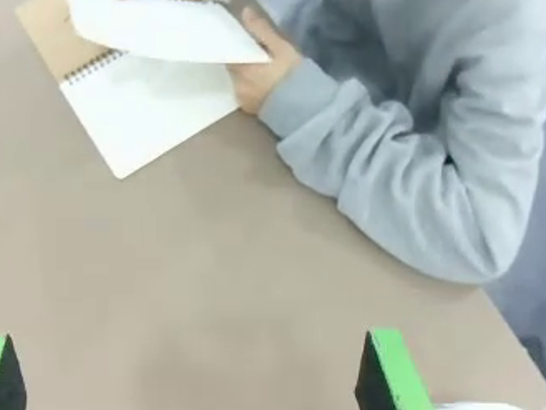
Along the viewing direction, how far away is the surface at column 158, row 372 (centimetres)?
57.1 centimeters
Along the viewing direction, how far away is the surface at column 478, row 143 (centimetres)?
57.4 centimeters
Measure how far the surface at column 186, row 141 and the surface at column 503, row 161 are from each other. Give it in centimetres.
33.2 centimeters
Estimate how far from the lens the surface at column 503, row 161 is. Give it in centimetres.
56.9 centimeters
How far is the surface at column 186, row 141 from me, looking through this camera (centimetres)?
64.8 centimeters
